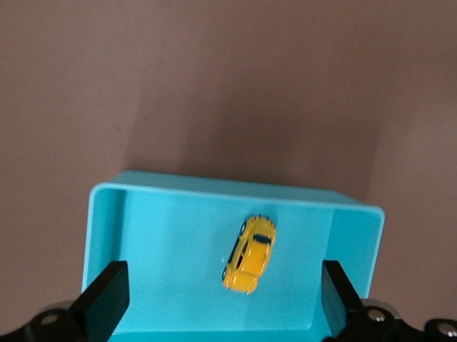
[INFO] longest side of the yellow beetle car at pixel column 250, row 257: 10 cm
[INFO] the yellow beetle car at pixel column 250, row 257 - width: 5 cm
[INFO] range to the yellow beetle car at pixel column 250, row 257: 41 cm
